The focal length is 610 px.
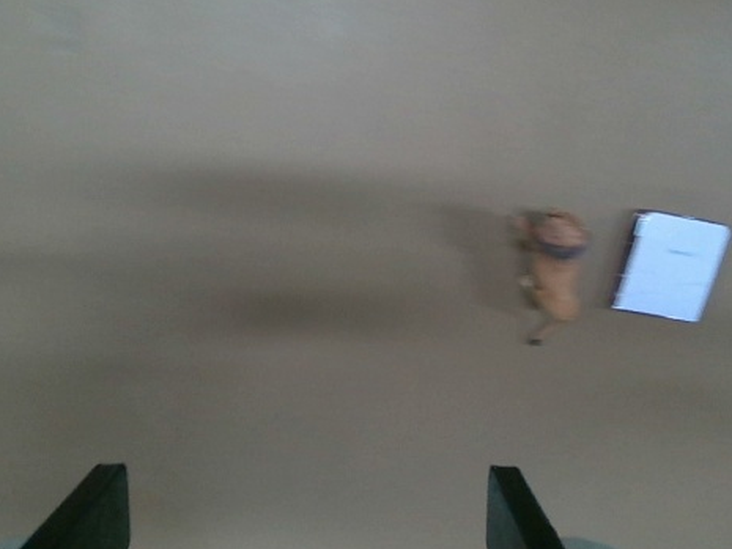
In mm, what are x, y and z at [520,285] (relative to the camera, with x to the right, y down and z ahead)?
(126, 9, 504)

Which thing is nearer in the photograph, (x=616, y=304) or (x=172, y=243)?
(x=172, y=243)

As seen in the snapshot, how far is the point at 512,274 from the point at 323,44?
0.233 meters

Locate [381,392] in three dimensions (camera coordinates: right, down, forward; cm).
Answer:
(1.3, 9.8, 51.5)

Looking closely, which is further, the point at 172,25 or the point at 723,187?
the point at 723,187

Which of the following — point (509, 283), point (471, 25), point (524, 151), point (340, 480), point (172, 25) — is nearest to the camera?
point (172, 25)

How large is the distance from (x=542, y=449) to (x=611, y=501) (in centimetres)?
9.7

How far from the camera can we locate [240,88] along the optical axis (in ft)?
1.395

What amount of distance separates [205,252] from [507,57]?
0.268 m

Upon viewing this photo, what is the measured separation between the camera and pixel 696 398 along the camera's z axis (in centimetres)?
56.5

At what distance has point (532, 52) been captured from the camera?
1.471 ft

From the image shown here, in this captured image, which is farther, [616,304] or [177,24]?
[616,304]

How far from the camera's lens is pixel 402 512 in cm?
55.4

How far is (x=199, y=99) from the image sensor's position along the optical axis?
42.3cm

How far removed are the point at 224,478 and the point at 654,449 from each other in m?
0.390

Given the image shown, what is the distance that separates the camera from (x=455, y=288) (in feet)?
1.629

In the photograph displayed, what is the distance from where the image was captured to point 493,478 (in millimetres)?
148

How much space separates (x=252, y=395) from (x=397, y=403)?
121mm

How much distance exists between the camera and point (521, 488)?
139 mm

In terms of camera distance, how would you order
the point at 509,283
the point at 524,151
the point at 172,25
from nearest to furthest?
the point at 172,25 < the point at 524,151 < the point at 509,283

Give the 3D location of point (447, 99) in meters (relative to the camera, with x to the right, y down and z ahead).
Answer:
(0.061, -0.130, 0.450)

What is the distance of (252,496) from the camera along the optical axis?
0.527 metres

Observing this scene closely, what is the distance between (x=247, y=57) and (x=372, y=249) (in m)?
0.169
